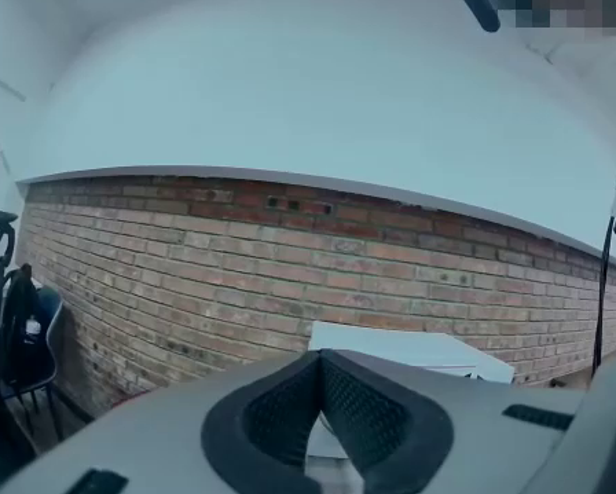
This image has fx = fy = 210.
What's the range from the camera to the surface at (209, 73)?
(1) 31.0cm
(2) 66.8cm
(2) 66.8cm
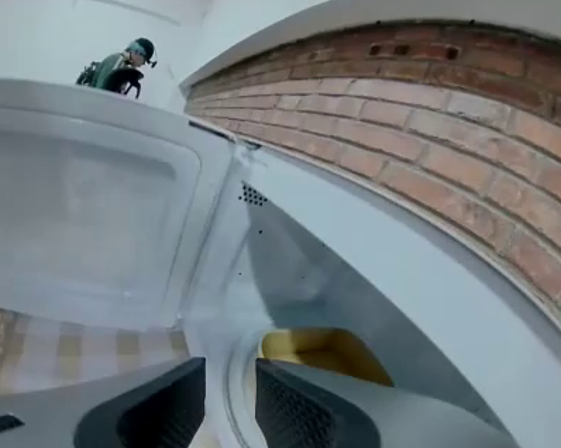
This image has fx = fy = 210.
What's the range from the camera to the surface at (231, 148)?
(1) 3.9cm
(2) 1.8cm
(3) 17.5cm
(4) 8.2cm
(3) 17.5cm
